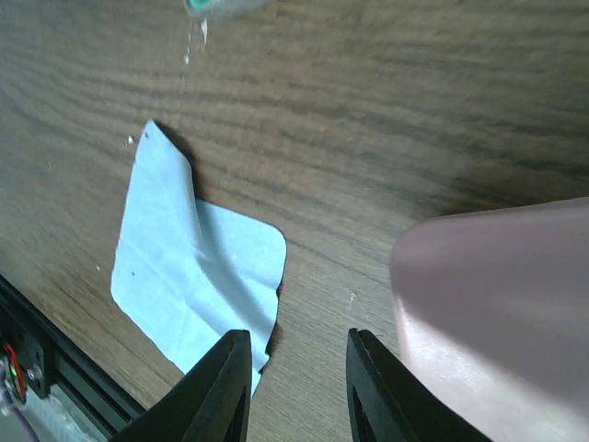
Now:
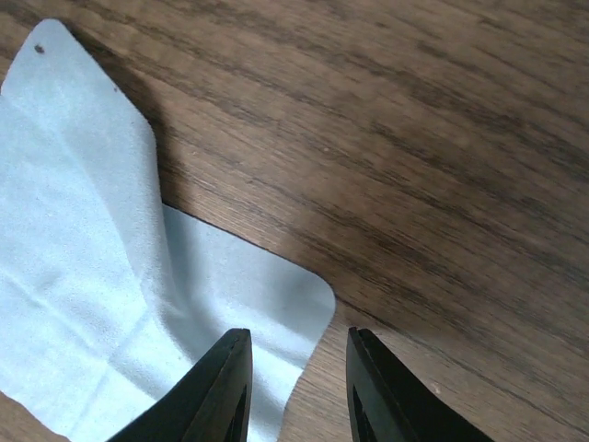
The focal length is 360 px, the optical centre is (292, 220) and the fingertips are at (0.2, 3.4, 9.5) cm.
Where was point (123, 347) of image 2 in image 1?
[192, 293]
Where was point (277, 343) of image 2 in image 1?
[261, 275]
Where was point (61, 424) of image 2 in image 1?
[171, 353]
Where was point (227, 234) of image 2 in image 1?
[227, 210]
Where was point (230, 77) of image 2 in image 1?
[217, 126]
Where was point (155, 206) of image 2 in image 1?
[192, 201]
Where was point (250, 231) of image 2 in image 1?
[237, 205]
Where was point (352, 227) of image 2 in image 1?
[284, 193]
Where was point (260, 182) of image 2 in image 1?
[238, 177]
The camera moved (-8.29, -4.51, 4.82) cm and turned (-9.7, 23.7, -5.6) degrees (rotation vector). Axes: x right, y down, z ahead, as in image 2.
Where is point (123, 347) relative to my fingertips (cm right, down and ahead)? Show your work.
Same point in image 1: (192, 293)
Lens distortion: small
Without the rotation = (192, 293) rotated by (9.7, -23.7, 5.6) degrees = (-3, 220)
Disparity in y = 220 - 347 = -127 px
Pixels from centre = 220 - 220 = 0 px
Depth = (focal length * move down - pixels from centre * move ahead) / disparity = (360 * (-4.51) - 0 * 4.82) / (-127) = (-1623.6 - 0) / (-127) = -1623.6 / (-127) = 12.8 cm
Right of the camera = (x - centre x) * depth / focal length = (123 - 292) * 12.8 / 360 = -6.0 cm
Down from the camera = (y - centre y) * depth / focal length = (347 - 220) * 12.8 / 360 = 4.5 cm
Offset = (right, down, depth) - fingertips = (-6.0, 4.5, 12.8) - (0.2, 3.4, 9.5) = (-6.2, 1.1, 3.3) cm
Between the fingers? no
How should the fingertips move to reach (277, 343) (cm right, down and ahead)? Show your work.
Same point in image 1: (261, 275)
Lens distortion: small
Without the rotation = (261, 275) rotated by (9.7, -23.7, 5.6) degrees = (94, 204)
Disparity in x = 94 - 277 = -183 px
Pixels from centre = 94 - 292 = -198 px
Depth = (focal length * move right - pixels from centre * move ahead) / disparity = (360 * (-8.29) - (-198) * 4.82) / (-183) = (-2984.4 - (-954.36)) / (-183) = -2030.04 / (-183) = 11.1 cm
Right of the camera = (x - centre x) * depth / focal length = (277 - 292) * 11.1 / 360 = -0.5 cm
Down from the camera = (y - centre y) * depth / focal length = (343 - 220) * 11.1 / 360 = 3.8 cm
Offset = (right, down, depth) - fingertips = (-0.5, 3.8, 11.1) - (0.2, 3.4, 9.5) = (-0.7, 0.4, 1.6) cm
Between the fingers? maybe
